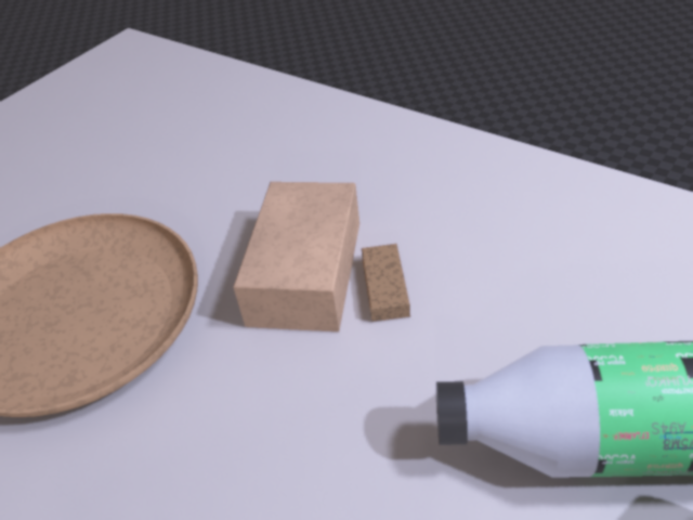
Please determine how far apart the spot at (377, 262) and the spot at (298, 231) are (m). About 0.054m.
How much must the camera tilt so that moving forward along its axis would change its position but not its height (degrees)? About 44°.
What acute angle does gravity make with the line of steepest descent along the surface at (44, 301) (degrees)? About 90°.
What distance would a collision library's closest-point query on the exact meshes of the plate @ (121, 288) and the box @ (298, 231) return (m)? About 0.030m.
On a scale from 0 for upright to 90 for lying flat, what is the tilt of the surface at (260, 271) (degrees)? About 90°.
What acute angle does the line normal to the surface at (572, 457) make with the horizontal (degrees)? About 14°.
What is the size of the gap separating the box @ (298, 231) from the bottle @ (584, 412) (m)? About 0.082m.
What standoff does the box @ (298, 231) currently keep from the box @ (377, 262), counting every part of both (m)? About 0.006m.
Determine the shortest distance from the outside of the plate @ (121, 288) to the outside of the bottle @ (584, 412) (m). About 0.156m.
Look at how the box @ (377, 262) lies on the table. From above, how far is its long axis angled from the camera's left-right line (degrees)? About 85°.
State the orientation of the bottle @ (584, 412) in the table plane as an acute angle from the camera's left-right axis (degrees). About 2°.
